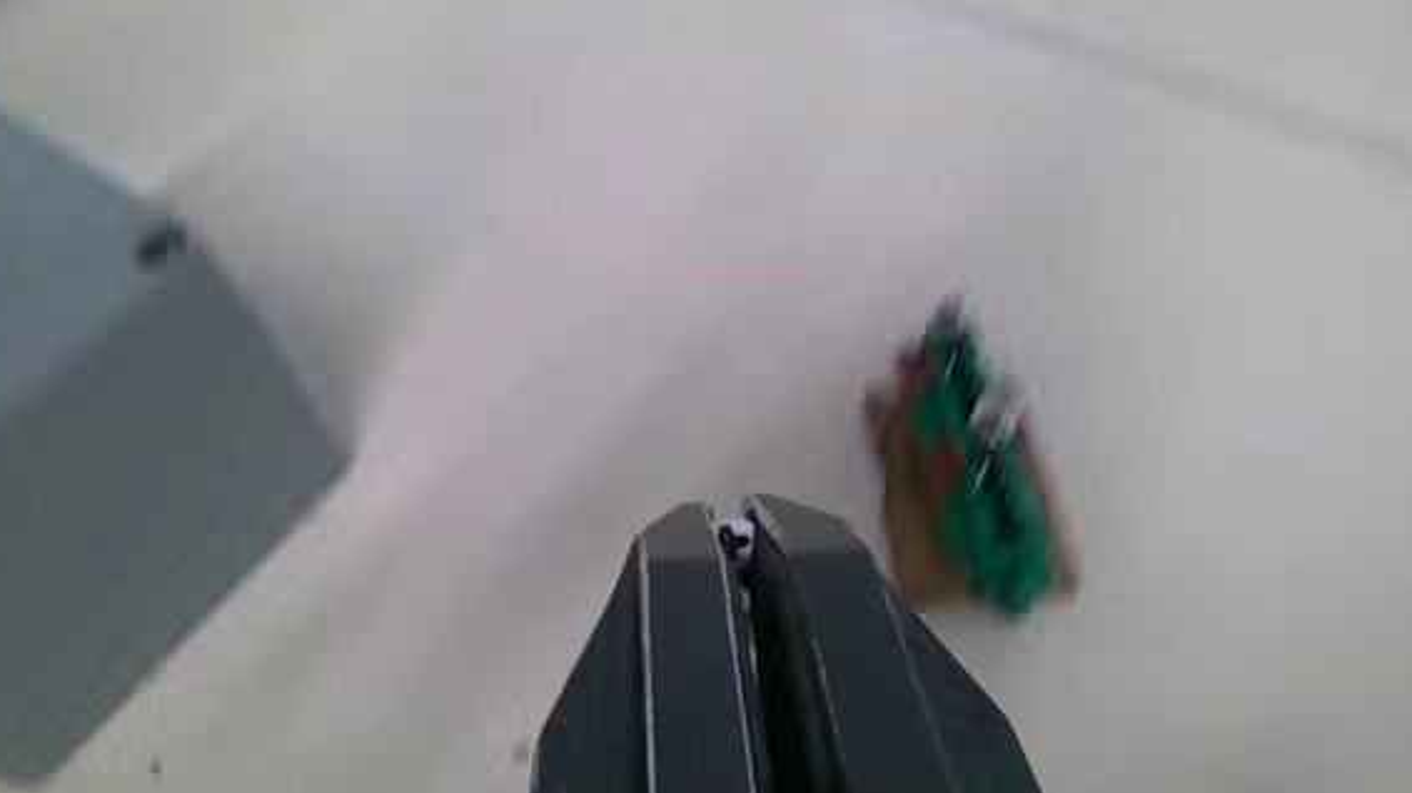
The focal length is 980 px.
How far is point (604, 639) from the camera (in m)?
0.073
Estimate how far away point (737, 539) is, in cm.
8.5
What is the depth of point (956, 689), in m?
0.068
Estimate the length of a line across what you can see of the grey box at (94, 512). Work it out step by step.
True size ≈ 8.4 cm
Opposite edges: (94, 175), (94, 729)
Size in pixels = 729 − 175 = 554 px
